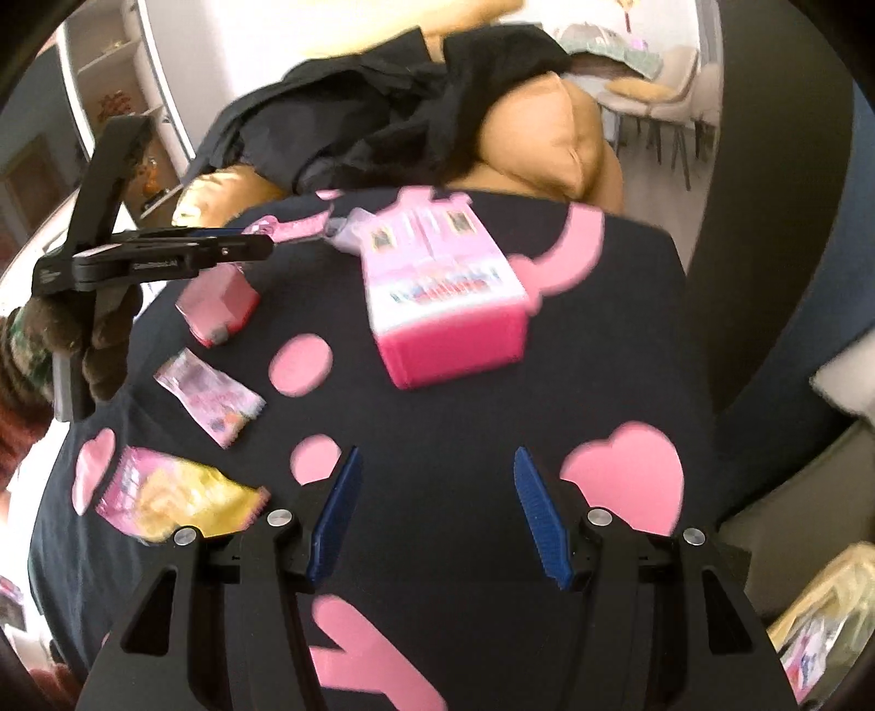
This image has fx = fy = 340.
Image question: is the black table cloth located at (438,566) up or down from the pink toy case located at (448,302)?
A) up B) down
Answer: B
Does the pink toy case located at (448,302) have a width smaller than 3.7 cm?
A) No B) Yes
Answer: A
